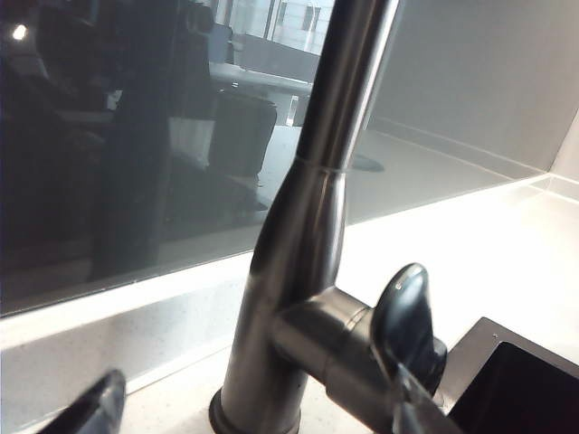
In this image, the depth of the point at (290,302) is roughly eighteen centimetres.
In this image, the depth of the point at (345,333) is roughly sixteen centimetres.
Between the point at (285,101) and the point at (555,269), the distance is fifty-two centimetres.
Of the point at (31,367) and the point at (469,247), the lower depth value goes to the point at (31,367).
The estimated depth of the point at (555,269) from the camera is fifty-nine centimetres.
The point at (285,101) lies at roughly twenty-six centimetres from the camera.
